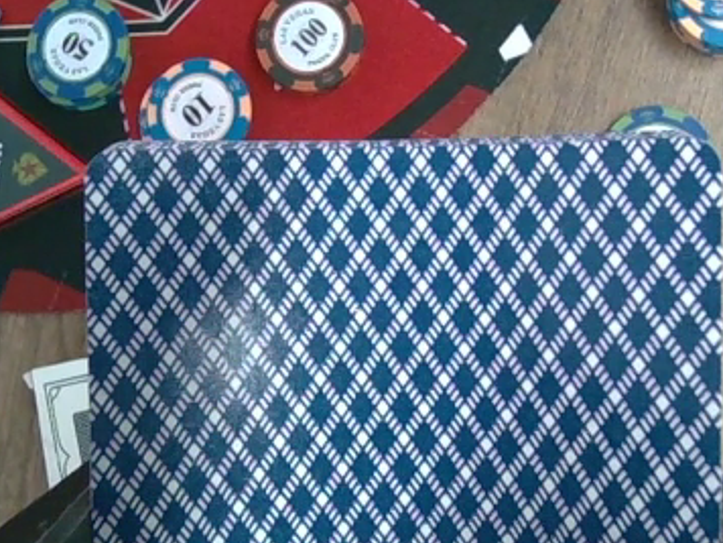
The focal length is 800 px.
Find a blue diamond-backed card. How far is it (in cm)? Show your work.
Pixel: (409, 377)
Edge pixels: (94, 413), (720, 407)
Apparent span = sqrt((720 - 94)**2 + (413 - 407)**2) = 626 px
True span ~ 5.8 cm
Depth = focal length * true span / apparent span = 800 * 5.8 / 626 = 7.4 cm
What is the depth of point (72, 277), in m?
0.305
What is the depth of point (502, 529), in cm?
6.9
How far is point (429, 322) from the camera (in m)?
0.073
